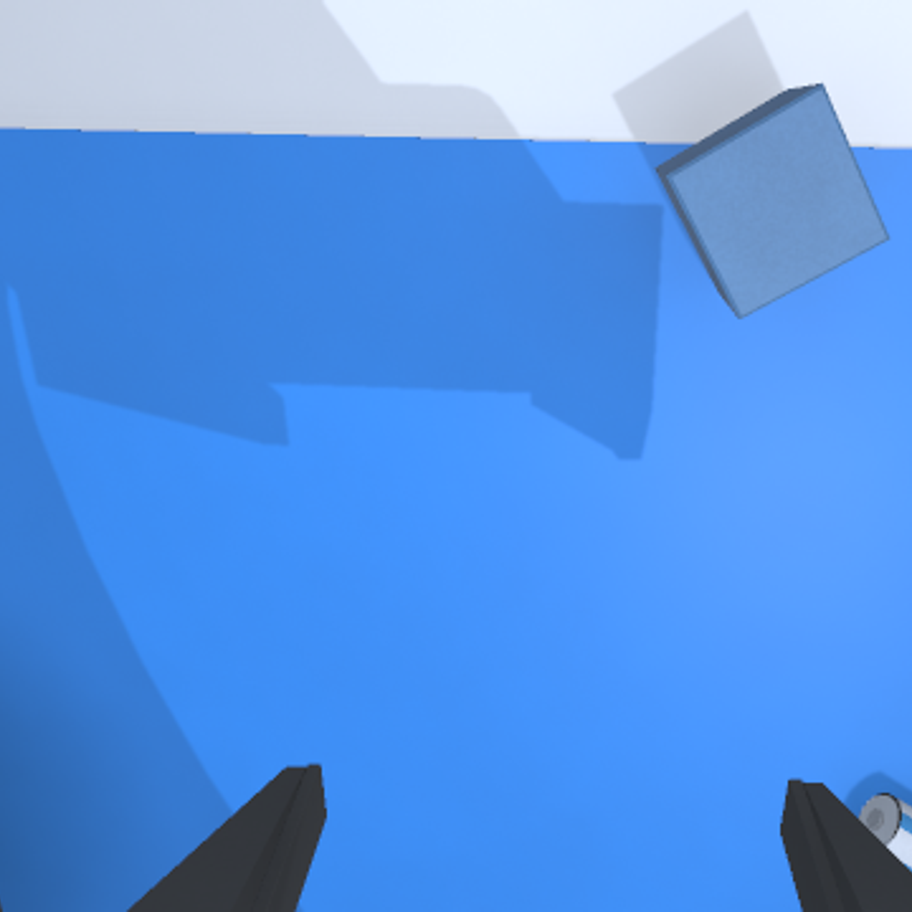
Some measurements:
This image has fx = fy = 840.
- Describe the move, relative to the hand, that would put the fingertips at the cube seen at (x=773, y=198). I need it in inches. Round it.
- 1 inch right, 3 inches up, 2 inches forward.
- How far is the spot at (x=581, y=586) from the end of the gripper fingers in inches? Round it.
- About 3 inches.
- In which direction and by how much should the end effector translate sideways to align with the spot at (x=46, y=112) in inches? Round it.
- 4 inches left.
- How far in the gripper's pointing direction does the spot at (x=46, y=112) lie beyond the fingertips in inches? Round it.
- About 3 inches.
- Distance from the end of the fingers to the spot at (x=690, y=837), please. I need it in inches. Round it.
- About 4 inches.
